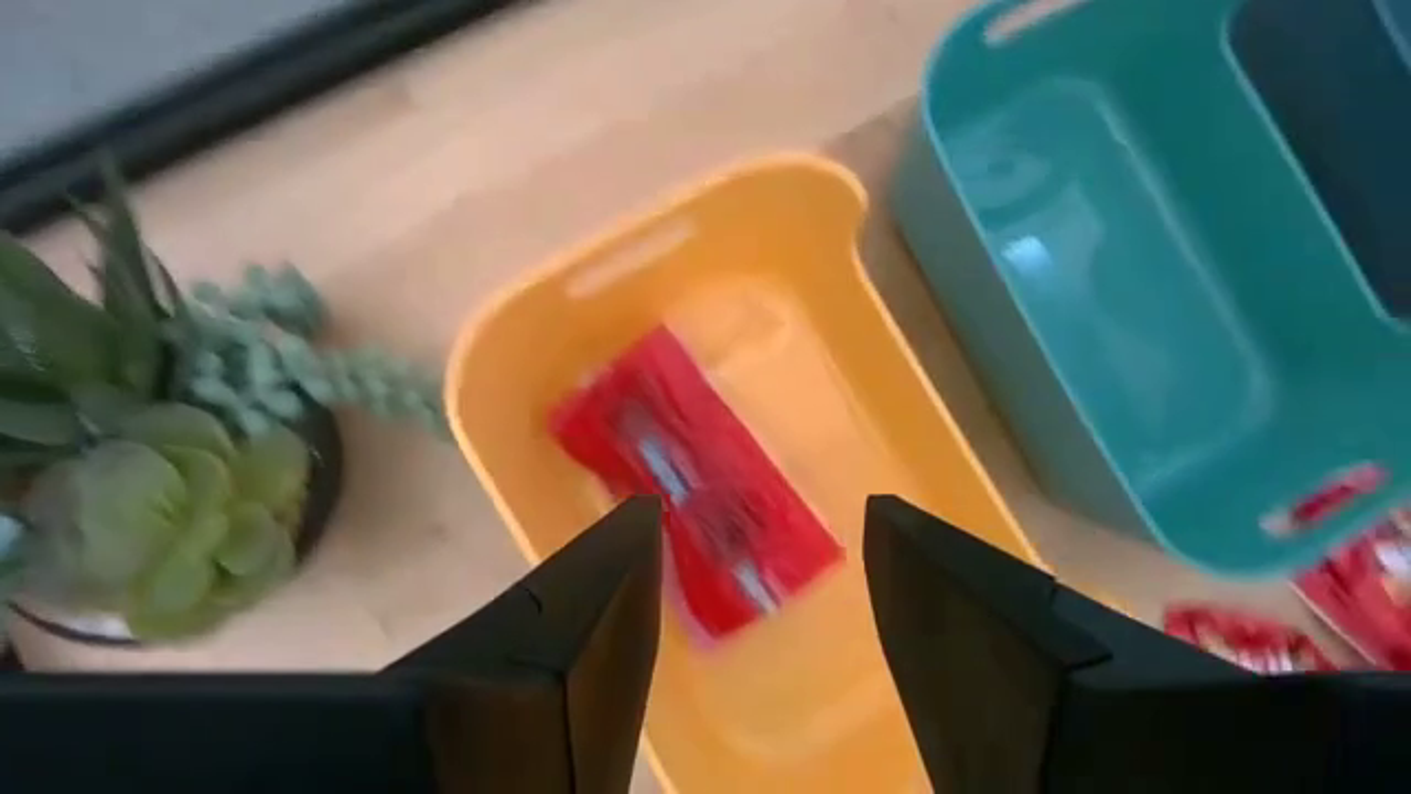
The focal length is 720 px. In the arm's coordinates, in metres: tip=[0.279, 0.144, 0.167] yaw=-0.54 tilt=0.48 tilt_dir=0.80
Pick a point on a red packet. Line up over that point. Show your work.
Red packet: at (695, 479)
Where the gripper would land: (693, 506)
Offset right in the image ≈ 0.001 m
Offset up in the image ≈ 0.010 m
Image right, in the arm's axes = (cos(yaw), sin(yaw)) = (cos(-0.54), sin(-0.54)) = (0.858, -0.514)
Image up, in the arm's axes = (-sin(yaw), cos(yaw)) = (0.514, 0.858)
Move = offset right · image right + offset up · image up = 0.001 · (0.858, -0.514) + 0.010 · (0.514, 0.858) = (0.006, 0.008) m
Goal = tip + move = (0.279, 0.144) + (0.006, 0.008) = (0.285, 0.152) m
Distance to move = √(0.006² + 0.008²) = 0.010 m
Lined up before moving (within 0.02 m)? 0.010 < 0.02, so yes
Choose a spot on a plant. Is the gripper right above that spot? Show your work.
Plant: at (155, 420)
Where the gripper would land: (693, 506)
Offset right in the image ≈ -0.156 m
Offset up in the image ≈ 0.027 m
Image right, in the arm's axes = (cos(yaw), sin(yaw)) = (cos(-0.54), sin(-0.54)) = (0.858, -0.514)
Image up, in the arm's axes = (-sin(yaw), cos(yaw)) = (0.514, 0.858)
Move = offset right · image right + offset up · image up = -0.156 · (0.858, -0.514) + 0.027 · (0.514, 0.858) = (-0.120, 0.103) m
Goal = tip + move = (0.279, 0.144) + (-0.120, 0.103) = (0.159, 0.247) m
Distance to move = √((-0.120)² + 0.103²) = 0.158 m
Lined up (within 0.02 m)? 0.158 ≥ 0.02, so no
